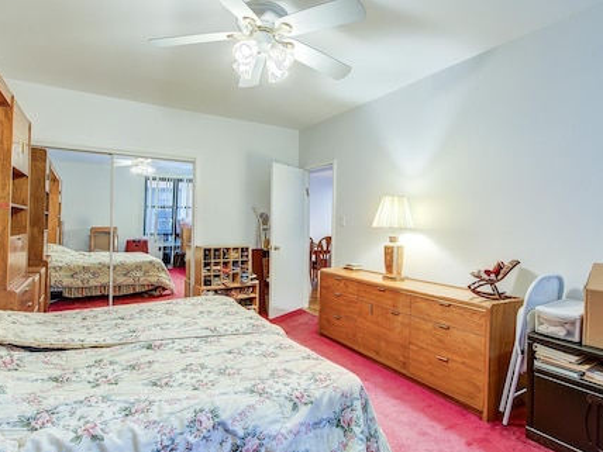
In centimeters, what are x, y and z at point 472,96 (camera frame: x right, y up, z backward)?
(137, 103, -289)

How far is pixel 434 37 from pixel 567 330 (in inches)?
80.7

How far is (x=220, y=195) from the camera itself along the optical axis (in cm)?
464

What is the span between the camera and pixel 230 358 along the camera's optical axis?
1.61 m

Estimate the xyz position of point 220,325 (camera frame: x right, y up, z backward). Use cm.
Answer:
(-45, -56, -201)

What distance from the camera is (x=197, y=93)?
3.77 metres

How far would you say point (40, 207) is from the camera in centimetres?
351

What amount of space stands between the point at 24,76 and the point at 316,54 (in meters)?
2.92

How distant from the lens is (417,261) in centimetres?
335

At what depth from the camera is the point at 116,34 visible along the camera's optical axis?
8.53 feet

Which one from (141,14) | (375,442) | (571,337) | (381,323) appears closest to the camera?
(375,442)

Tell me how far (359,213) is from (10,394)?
3.40 metres

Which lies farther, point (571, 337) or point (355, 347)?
point (355, 347)

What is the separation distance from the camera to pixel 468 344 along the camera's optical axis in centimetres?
238

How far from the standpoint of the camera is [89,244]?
406cm

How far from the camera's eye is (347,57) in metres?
2.88

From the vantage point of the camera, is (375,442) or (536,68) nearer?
(375,442)

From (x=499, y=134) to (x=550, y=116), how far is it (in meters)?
0.35

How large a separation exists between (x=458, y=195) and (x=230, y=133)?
293cm

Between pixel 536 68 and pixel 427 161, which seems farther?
pixel 427 161

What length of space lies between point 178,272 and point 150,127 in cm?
178

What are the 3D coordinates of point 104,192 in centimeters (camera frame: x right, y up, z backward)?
(-215, 37, -404)

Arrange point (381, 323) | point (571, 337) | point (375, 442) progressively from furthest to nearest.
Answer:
point (381, 323) → point (571, 337) → point (375, 442)
